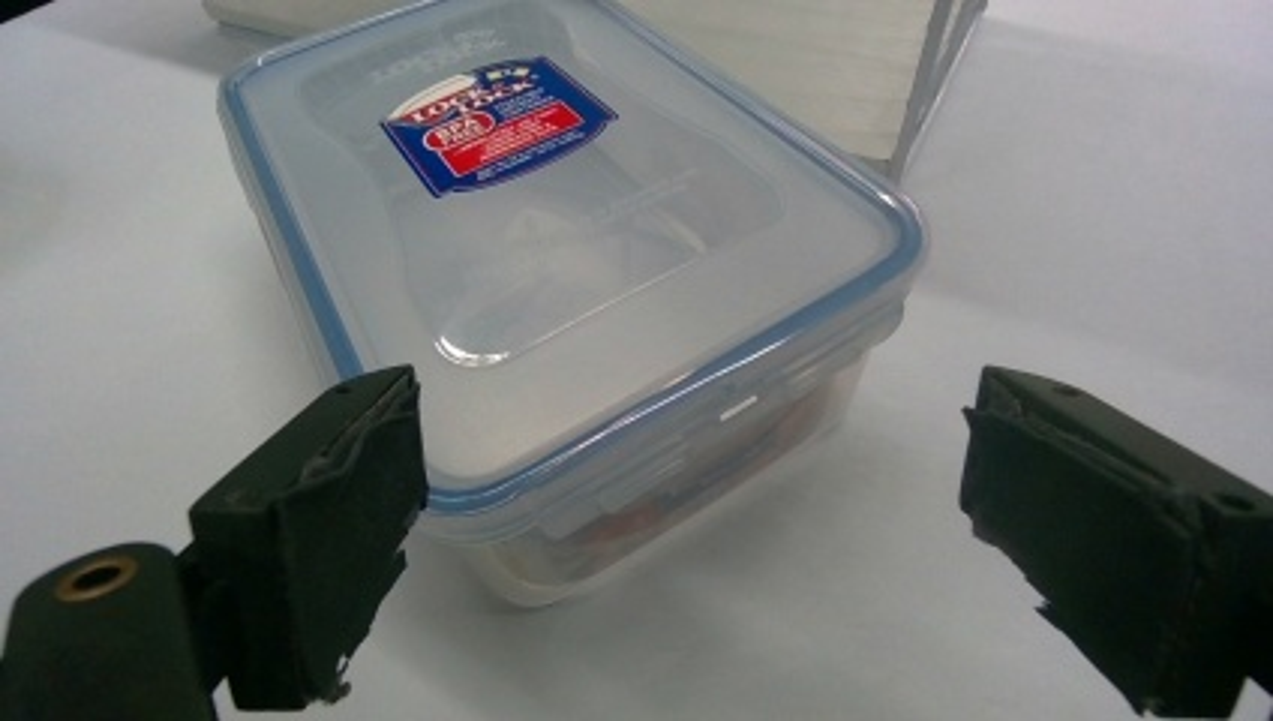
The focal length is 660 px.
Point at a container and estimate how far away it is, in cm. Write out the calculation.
Pixel: (568, 232)
Edges: (335, 377), (766, 109)
Size in pixels = sqrt((766 - 335)**2 + (377 - 109)**2) = 508 px
Real size ~ 12.4 cm
Distance = focal length * real size / size in pixels = 660 * 12.4 / 508 = 16.1 cm
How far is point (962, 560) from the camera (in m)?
0.16
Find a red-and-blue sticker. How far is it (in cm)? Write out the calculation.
Pixel: (502, 118)
Edges: (407, 156), (584, 88)
Size in pixels = sqrt((584 - 407)**2 + (156 - 88)**2) = 190 px
Real size ~ 5.3 cm
Distance = focal length * real size / size in pixels = 660 * 5.3 / 190 = 18.4 cm
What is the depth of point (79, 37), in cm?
38.6
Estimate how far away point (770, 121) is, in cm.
16.9
